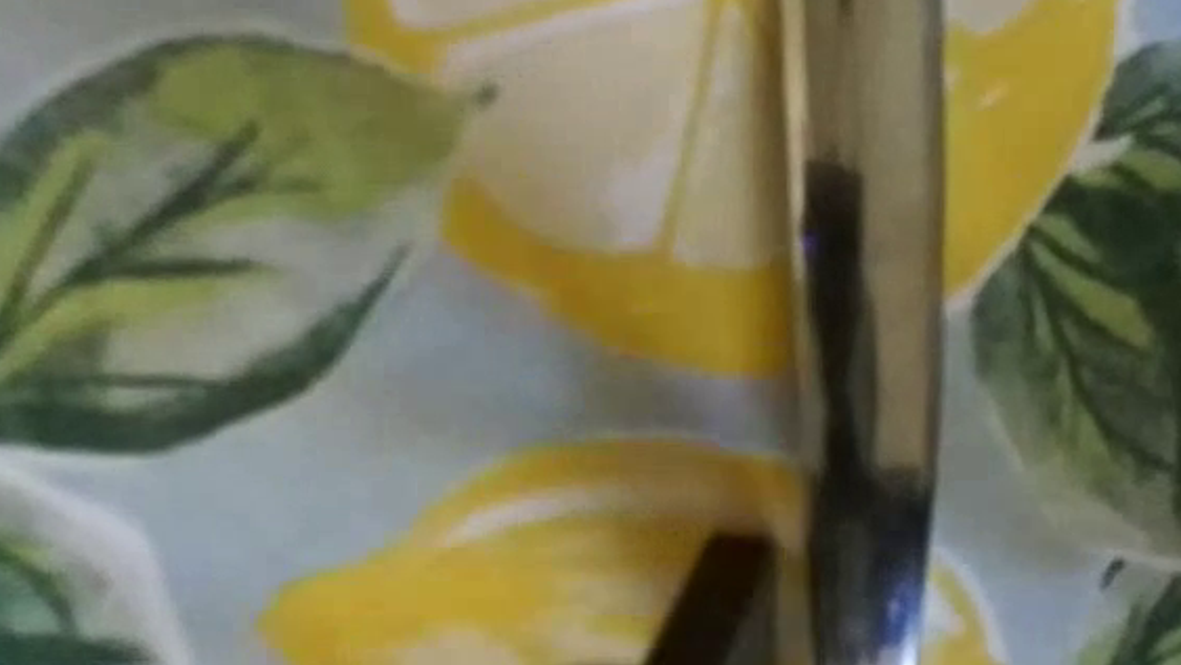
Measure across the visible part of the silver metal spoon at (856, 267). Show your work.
Actual size ≈ 1.6 cm
Endpoints: (793, 266), (942, 269)
Apparent size = √((942 - 793)² + (269 - 266)²) = 149 px
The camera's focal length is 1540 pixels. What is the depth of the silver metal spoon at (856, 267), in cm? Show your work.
Distance = focal length · actual size / apparent size = 1540 · 1.6 / 149 = 16.5 cm
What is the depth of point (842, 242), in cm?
15.6
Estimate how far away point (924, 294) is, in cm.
16.0
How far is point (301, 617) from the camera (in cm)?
15.5
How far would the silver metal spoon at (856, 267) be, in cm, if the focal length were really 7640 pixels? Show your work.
Distance = focal length · actual size / apparent size = 7640 · 1.6 / 149 = 82.0 cm
